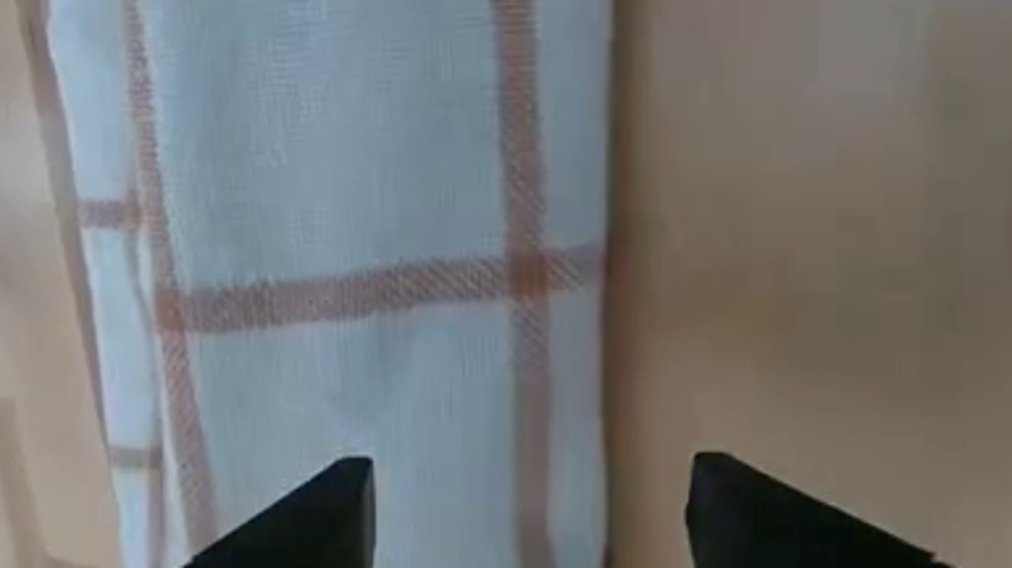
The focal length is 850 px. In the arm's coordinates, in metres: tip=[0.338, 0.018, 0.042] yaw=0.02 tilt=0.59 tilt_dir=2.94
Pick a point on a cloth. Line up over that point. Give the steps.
Cloth: at (332, 30)
Where the gripper would land: (680, 408)
Gap right in the image ~ -0.054 m
Gap up in the image ~ 0.065 m
Image right, in the arm's axes = (cos(yaw), sin(yaw)) = (cos(0.02), sin(0.02)) = (1.000, 0.020)
Image up, in the arm's axes = (-sin(yaw), cos(yaw)) = (-0.020, 1.000)
Move = gap right * image right + gap up * image up = -0.054 * (1.000, 0.020) + 0.065 * (-0.020, 1.000) = (-0.055, 0.064) m
Goal = tip + move = (0.338, 0.018) + (-0.055, 0.064) = (0.283, 0.082) m
Distance to move = sqrt((-0.055)**2 + 0.064**2) = 0.084 m
Already lined up (within 0.02 m)? 0.084 >= 0.02, so no
